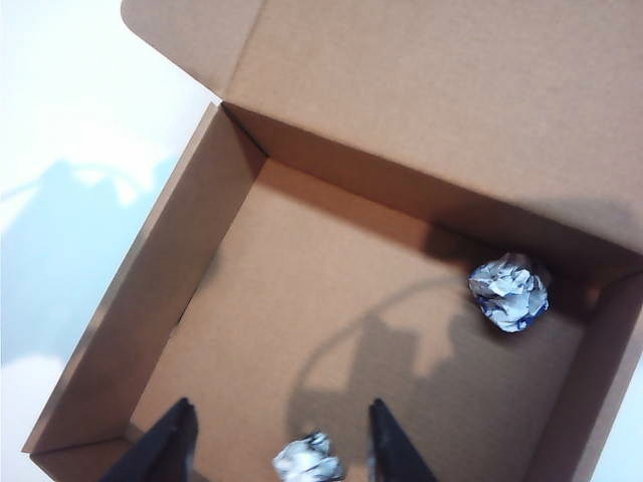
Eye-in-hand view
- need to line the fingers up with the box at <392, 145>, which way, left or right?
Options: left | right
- right
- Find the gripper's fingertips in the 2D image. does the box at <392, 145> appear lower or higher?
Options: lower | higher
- higher
